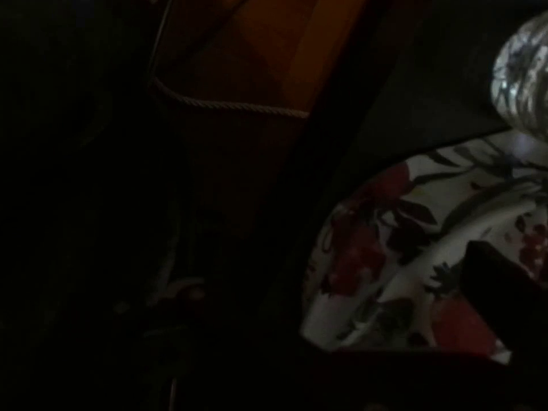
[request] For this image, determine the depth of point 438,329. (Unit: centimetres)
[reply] 20.6 centimetres
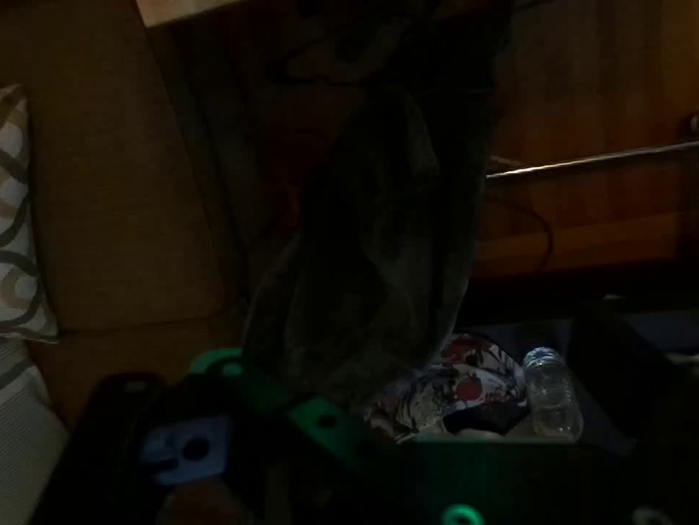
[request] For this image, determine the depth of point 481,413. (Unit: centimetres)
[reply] 92.3 centimetres
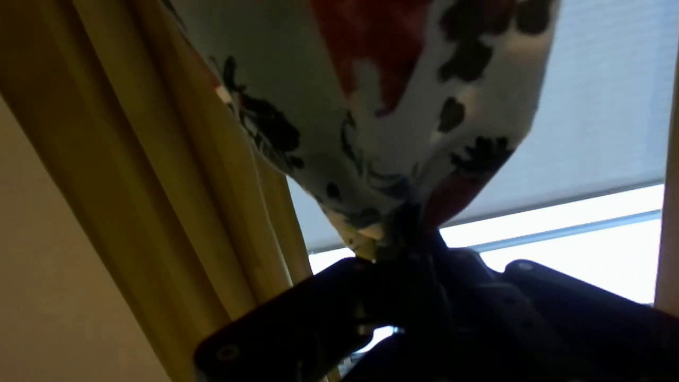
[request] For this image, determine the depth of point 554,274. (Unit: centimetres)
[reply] 11.5 centimetres
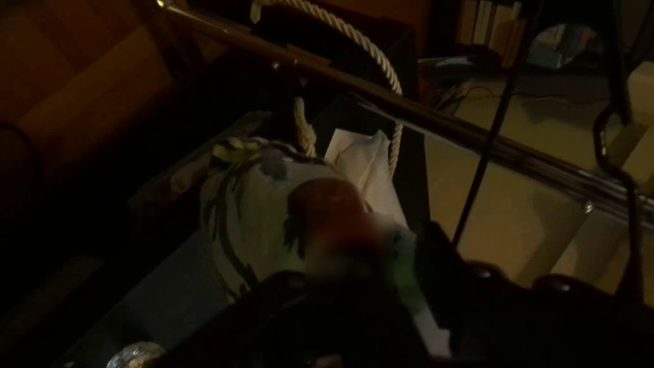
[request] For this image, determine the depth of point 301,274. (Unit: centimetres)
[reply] 12.1 centimetres
